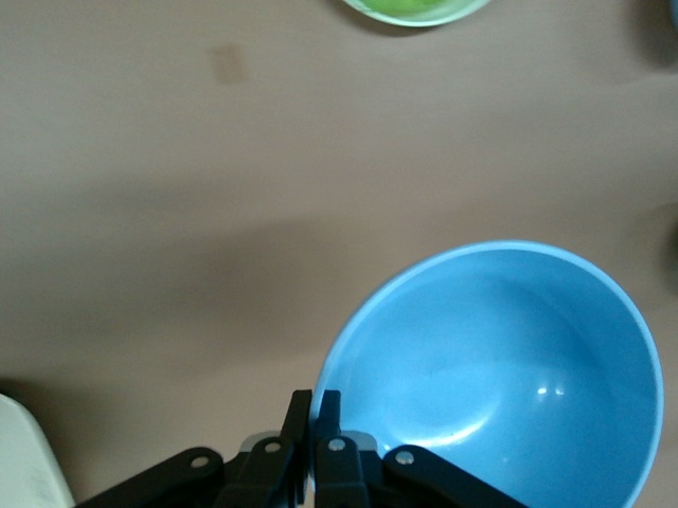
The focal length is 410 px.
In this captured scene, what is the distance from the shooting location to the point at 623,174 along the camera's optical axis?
17.11 inches

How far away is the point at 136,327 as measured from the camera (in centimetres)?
41.4

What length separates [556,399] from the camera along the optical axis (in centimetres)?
17.0

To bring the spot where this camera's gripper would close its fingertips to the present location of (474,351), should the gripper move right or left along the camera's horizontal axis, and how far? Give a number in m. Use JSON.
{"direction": "right", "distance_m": 0.065}

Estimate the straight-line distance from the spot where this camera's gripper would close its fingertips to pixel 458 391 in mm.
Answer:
61

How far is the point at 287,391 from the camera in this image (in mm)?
465

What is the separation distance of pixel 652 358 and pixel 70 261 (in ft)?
1.437

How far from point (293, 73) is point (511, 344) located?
0.295m

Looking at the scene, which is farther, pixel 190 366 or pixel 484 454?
pixel 190 366

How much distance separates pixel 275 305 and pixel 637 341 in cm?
33.1

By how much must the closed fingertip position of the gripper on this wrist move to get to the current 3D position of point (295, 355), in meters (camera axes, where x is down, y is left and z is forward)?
(0.044, 0.042, 0.287)

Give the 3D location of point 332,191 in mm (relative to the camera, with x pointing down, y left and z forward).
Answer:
(-65, 10, 397)

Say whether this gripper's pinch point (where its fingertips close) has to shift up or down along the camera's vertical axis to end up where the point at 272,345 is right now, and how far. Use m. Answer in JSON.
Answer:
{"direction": "down", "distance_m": 0.032}

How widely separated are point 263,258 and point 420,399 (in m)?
0.268

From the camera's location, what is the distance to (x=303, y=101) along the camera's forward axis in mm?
367

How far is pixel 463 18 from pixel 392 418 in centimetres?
35.1

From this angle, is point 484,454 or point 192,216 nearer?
point 484,454

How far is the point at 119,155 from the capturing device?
359 millimetres

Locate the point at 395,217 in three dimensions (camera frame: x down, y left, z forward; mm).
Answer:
(-41, -54, 415)

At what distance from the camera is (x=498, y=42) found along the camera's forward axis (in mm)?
374

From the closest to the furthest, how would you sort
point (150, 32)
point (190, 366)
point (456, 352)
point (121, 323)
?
point (456, 352), point (150, 32), point (121, 323), point (190, 366)

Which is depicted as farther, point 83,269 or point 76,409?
point 76,409

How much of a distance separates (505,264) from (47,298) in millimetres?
421

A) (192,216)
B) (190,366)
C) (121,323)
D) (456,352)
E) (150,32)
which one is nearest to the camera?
(456,352)

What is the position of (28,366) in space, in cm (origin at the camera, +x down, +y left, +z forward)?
(11.0, 31.8, 41.2)

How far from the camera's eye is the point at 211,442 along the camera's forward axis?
1.556 ft

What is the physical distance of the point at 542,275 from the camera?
0.153m
